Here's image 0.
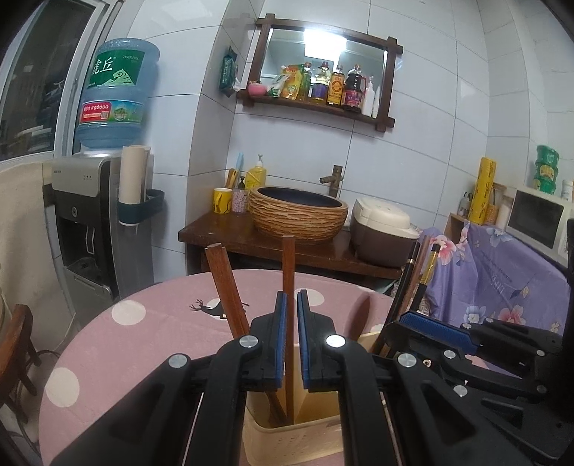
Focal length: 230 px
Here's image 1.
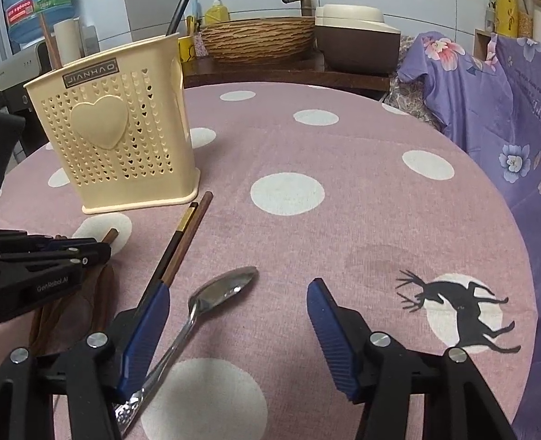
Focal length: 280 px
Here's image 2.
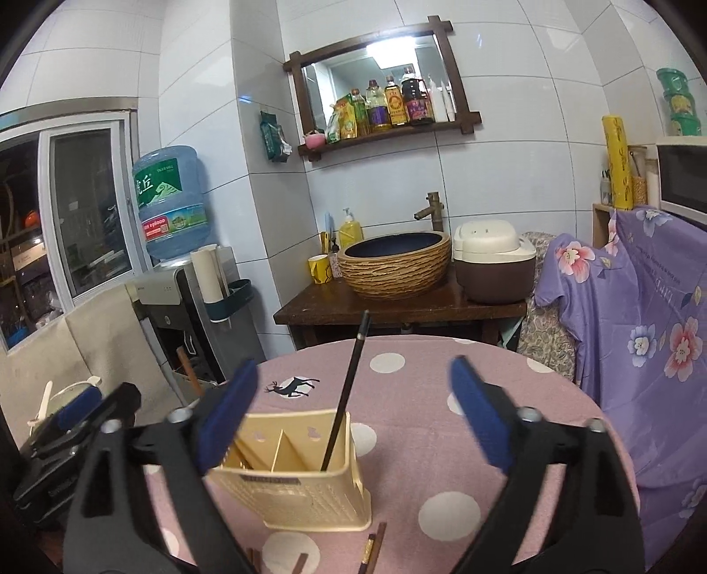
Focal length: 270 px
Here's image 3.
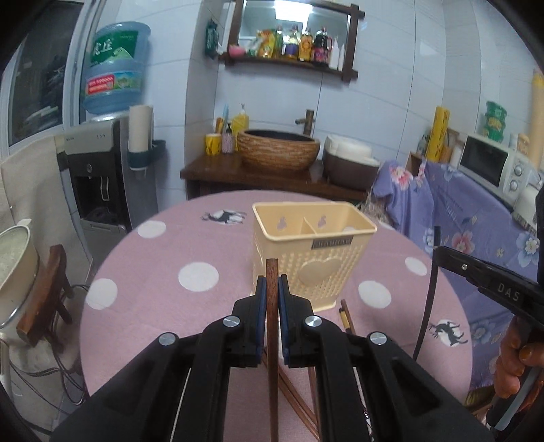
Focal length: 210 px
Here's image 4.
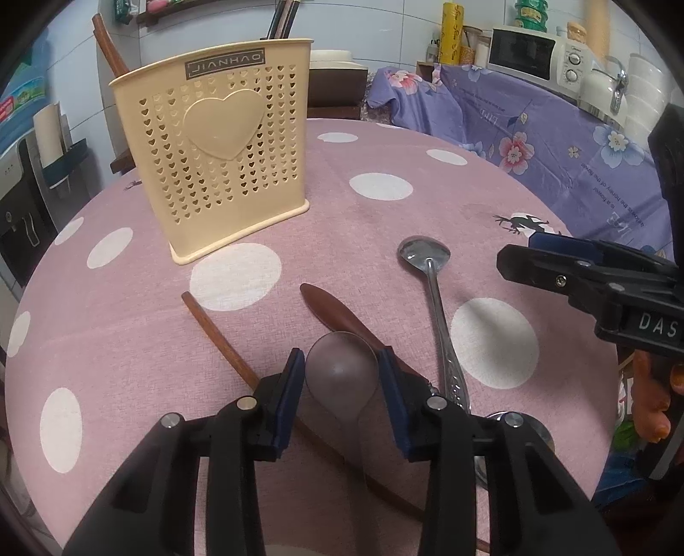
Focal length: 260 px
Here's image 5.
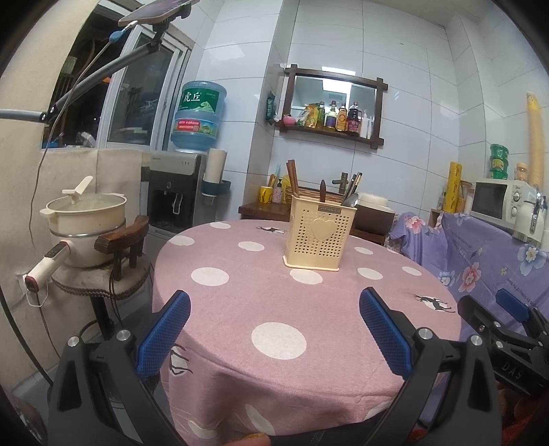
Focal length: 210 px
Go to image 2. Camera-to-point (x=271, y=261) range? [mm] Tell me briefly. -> Along the camera's viewing axis, point (x=271, y=261) is 923 mm out.
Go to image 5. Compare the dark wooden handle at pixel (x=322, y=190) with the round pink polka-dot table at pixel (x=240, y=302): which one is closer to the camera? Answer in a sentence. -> When the dark wooden handle at pixel (x=322, y=190) and the round pink polka-dot table at pixel (x=240, y=302) are compared by distance to the camera, the closer is the round pink polka-dot table.
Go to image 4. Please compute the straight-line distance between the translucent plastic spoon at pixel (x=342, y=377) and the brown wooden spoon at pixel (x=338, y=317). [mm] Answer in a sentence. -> The distance from the translucent plastic spoon at pixel (x=342, y=377) to the brown wooden spoon at pixel (x=338, y=317) is 35 mm.
